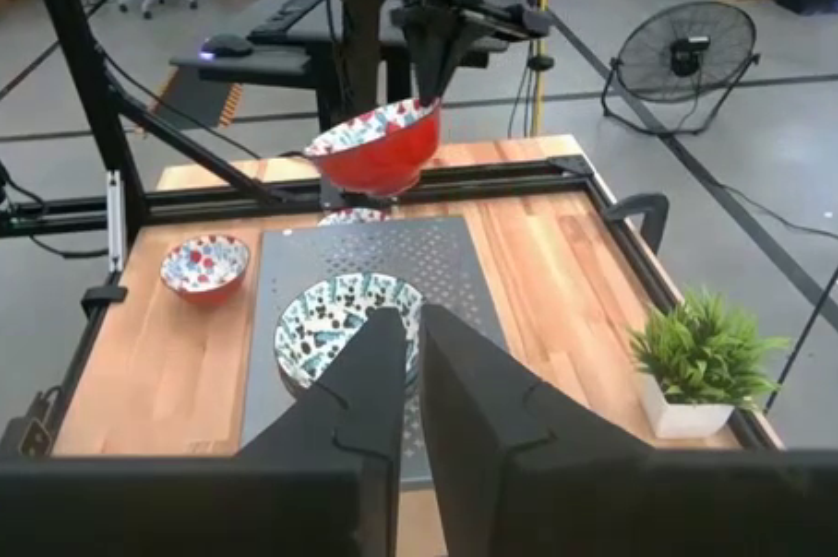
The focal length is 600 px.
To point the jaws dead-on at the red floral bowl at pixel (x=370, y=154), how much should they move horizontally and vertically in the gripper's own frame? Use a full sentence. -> To line the gripper up with the red floral bowl at pixel (x=370, y=154) in its own frame, it should move 0.1 cm right and 6.5 cm down.
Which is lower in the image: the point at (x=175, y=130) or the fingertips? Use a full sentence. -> In the image, the fingertips appear lower than the point at (x=175, y=130).
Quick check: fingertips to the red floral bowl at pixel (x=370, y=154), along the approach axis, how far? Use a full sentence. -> In the pointing direction, the distance still to close between the jaws and the red floral bowl at pixel (x=370, y=154) is 40.5 cm.
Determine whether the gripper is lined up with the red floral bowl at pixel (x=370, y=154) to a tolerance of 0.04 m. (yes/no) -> no
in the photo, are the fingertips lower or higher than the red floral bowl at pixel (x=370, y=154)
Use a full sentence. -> The fingertips are lower in the photo.
